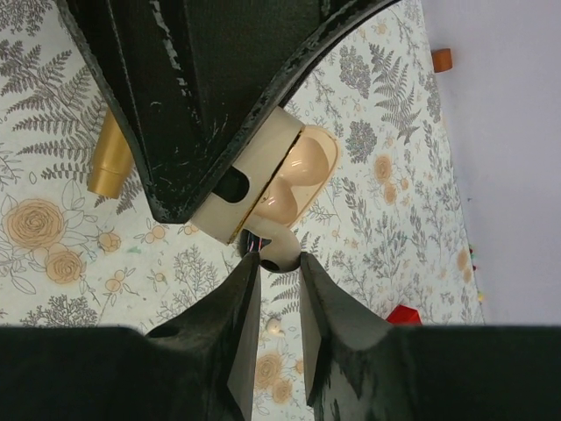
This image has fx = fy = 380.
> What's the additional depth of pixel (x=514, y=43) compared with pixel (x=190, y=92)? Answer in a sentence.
The extra depth of pixel (x=514, y=43) over pixel (x=190, y=92) is 42.4 centimetres.
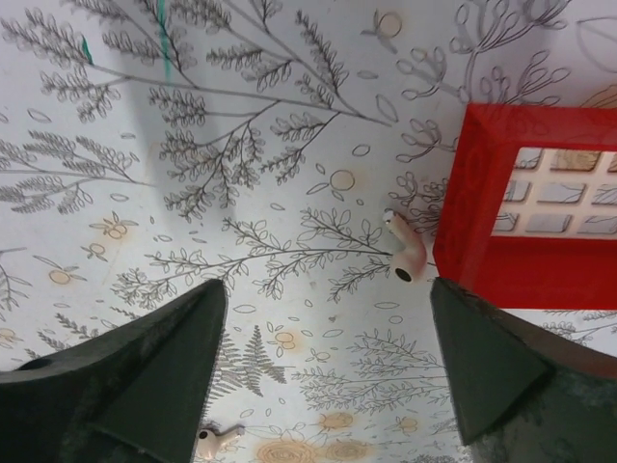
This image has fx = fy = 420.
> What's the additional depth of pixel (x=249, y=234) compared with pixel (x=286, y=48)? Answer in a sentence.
The extra depth of pixel (x=249, y=234) over pixel (x=286, y=48) is 4.3 centimetres.
